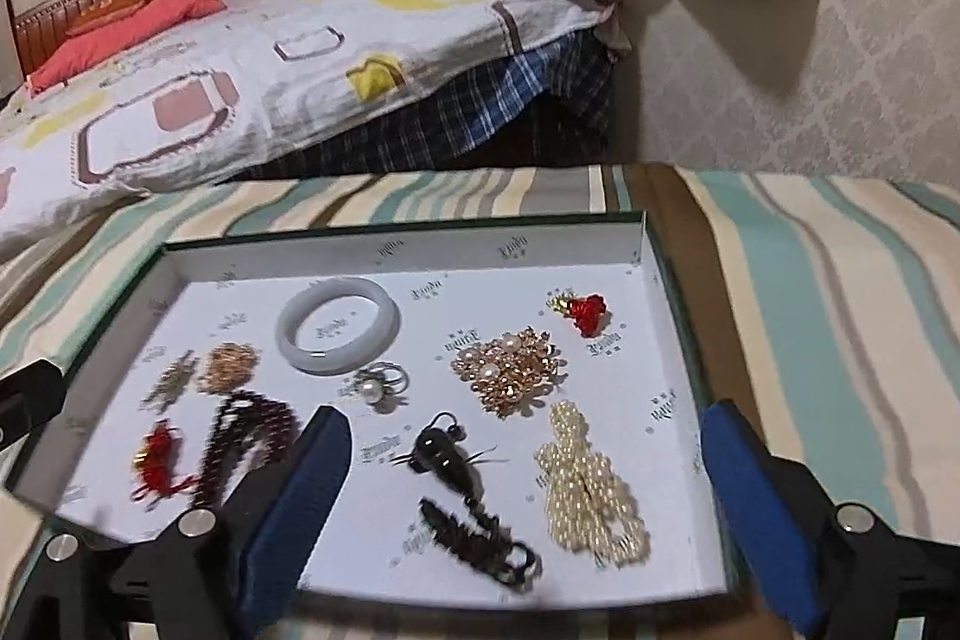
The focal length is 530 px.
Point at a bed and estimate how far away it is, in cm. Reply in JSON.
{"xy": [194, 99], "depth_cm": 63.6}
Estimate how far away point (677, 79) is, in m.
0.870
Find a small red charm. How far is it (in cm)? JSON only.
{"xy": [583, 311], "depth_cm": 26.2}
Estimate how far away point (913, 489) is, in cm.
17.2
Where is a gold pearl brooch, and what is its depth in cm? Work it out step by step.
Location: (507, 369)
Opposite edges: (473, 392), (551, 342)
Span in pixels = √((551 − 473)² + (392 − 342)²) = 93 px
True span ≈ 4.4 cm
Distance from the camera = focal length × true span ÷ span in pixels = 530 × 4.4 ÷ 93 = 25.1 cm
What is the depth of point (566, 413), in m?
0.217
